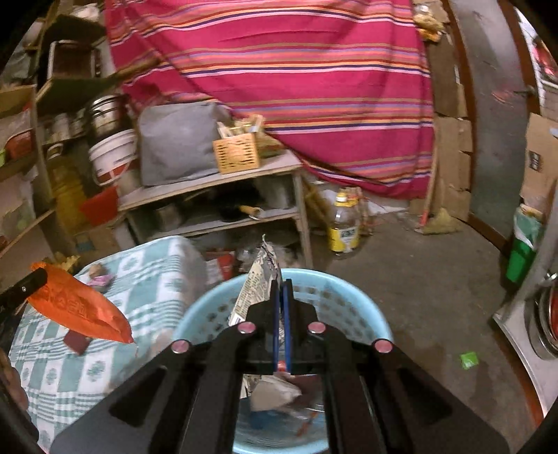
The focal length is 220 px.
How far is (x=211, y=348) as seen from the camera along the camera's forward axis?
0.065m

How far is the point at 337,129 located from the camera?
38.89 inches

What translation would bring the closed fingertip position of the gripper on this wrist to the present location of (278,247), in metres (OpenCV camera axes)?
(-0.006, 0.045, 0.853)

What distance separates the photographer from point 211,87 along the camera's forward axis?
864 mm

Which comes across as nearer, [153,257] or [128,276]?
[128,276]

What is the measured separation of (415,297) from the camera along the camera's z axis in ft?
2.511

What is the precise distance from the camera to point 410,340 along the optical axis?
1.984 feet

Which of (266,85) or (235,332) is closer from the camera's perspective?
(235,332)

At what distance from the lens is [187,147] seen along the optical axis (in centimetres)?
74.1

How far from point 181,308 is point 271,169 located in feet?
1.768

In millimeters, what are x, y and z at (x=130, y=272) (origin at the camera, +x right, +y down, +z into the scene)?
(-350, 101, 409)

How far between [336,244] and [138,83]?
143.6cm

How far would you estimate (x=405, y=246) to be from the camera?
1.076 meters

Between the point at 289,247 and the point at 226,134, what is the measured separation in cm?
59.9

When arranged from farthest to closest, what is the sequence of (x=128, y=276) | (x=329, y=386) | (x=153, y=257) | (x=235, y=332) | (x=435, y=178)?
(x=435, y=178)
(x=153, y=257)
(x=128, y=276)
(x=235, y=332)
(x=329, y=386)

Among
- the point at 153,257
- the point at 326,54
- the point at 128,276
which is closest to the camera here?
the point at 128,276

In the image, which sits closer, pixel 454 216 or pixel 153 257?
pixel 153 257

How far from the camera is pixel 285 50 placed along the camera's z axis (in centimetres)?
79.8

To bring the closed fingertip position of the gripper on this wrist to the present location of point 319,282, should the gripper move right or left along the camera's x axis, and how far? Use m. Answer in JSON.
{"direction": "right", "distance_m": 0.055}

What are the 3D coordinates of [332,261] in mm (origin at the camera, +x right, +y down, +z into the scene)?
(271, 166, 1083)

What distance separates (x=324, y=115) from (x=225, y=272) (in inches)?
35.99

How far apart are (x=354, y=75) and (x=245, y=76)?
55.5 cm

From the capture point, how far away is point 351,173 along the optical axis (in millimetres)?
1127

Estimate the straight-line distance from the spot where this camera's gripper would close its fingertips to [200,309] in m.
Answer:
0.187

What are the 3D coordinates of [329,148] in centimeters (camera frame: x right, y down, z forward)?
(25.4, -41.8, 103.6)

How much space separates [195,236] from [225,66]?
867mm

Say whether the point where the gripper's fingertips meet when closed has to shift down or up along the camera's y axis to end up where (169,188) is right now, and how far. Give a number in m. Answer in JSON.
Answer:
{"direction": "up", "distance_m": 0.206}
